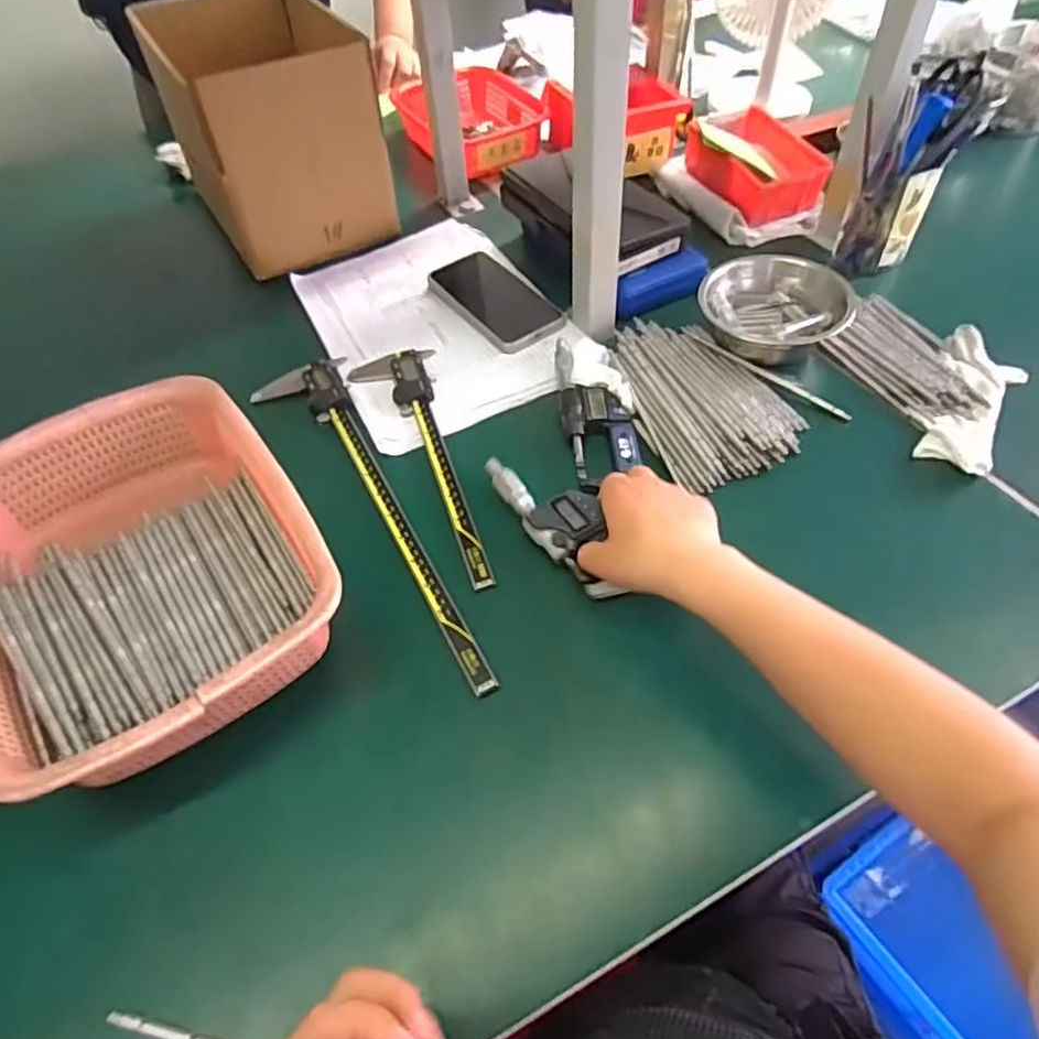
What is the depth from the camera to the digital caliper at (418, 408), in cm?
57.5
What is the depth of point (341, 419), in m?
0.540
